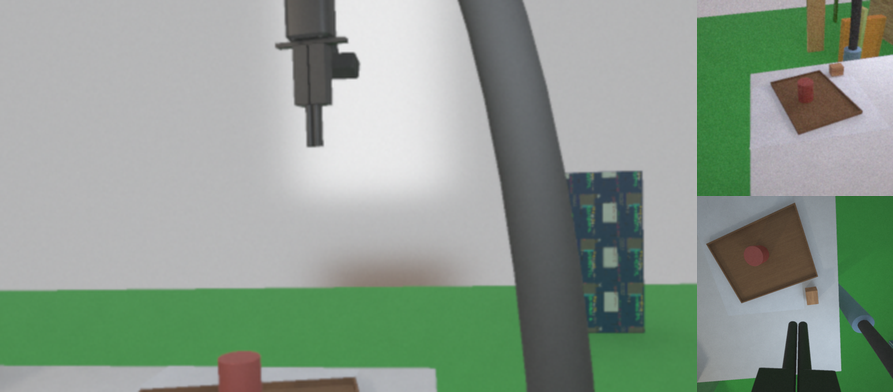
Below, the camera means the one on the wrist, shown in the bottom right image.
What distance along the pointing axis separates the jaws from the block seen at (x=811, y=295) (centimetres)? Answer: 31.1 centimetres
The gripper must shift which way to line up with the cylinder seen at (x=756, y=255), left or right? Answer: left
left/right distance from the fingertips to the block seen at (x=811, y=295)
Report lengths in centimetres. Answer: 4.7 centimetres right
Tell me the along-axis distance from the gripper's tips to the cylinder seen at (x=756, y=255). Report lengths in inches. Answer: 10.7 inches
